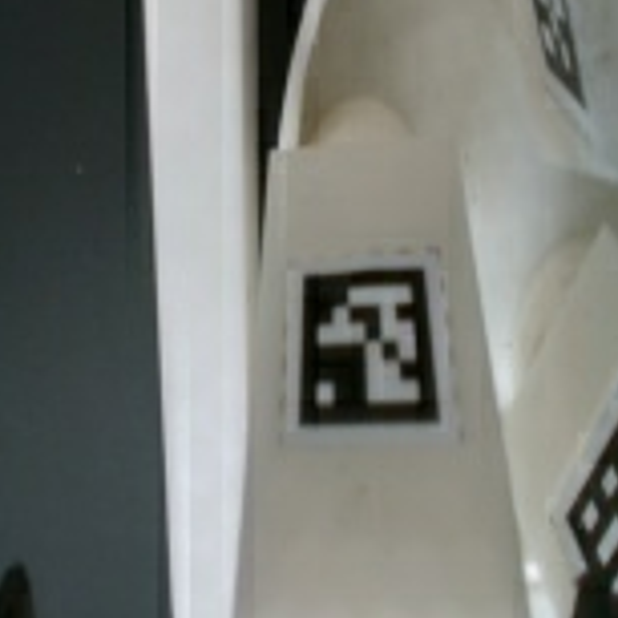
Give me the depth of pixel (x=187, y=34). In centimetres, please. The camera is 13.1cm from pixel (x=187, y=34).
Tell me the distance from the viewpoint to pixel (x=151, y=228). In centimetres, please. I'd estimate 17.2cm.
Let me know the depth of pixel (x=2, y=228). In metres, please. Maybe 0.173m.
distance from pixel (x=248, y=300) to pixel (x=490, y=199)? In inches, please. Around 2.4in, point to point.
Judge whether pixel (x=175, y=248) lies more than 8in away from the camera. no
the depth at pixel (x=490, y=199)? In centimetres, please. 15.7cm.
